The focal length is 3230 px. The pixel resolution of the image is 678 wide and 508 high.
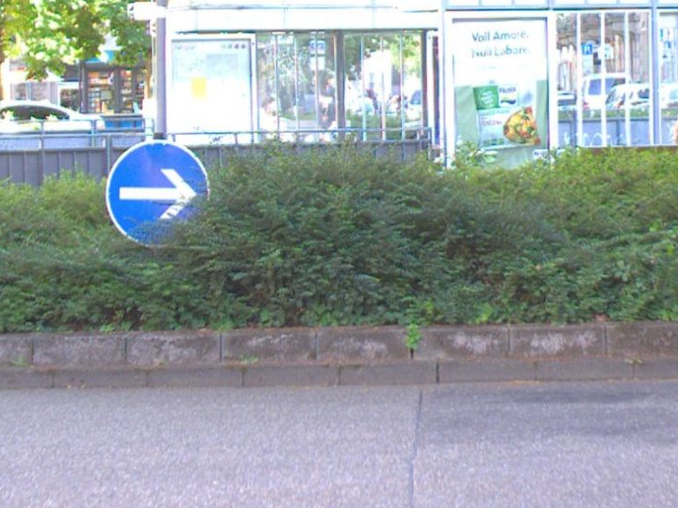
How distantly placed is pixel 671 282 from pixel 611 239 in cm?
111

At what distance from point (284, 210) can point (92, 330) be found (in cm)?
123

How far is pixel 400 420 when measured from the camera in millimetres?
14539

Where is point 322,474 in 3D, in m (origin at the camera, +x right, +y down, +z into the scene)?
(-0.06, 0.84, 12.41)

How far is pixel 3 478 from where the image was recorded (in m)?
12.4

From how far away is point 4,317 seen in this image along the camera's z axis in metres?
17.7

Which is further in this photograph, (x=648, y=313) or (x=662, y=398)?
(x=648, y=313)

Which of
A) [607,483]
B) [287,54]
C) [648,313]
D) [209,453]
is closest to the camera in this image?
[607,483]

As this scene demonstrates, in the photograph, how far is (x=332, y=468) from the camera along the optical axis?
1258 cm

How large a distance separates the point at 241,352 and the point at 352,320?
0.66 meters

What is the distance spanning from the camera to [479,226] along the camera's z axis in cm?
1747

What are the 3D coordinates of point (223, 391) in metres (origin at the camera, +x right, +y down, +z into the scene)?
(-0.59, 0.70, 16.57)

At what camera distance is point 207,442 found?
13560mm

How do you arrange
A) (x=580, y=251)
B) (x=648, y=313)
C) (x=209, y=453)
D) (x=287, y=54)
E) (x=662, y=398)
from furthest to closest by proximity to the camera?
(x=287, y=54)
(x=580, y=251)
(x=648, y=313)
(x=662, y=398)
(x=209, y=453)

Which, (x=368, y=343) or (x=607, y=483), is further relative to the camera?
(x=368, y=343)

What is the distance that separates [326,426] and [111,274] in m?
3.56

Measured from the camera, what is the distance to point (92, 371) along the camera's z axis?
56.3 ft

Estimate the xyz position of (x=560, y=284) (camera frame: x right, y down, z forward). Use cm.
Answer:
(119, 16, 1733)

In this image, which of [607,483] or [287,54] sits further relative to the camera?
[287,54]

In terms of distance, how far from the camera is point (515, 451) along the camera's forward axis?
13.0m

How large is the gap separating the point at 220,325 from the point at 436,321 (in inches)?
46.4

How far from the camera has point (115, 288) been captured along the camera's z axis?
57.9ft

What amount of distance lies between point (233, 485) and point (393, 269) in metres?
5.50
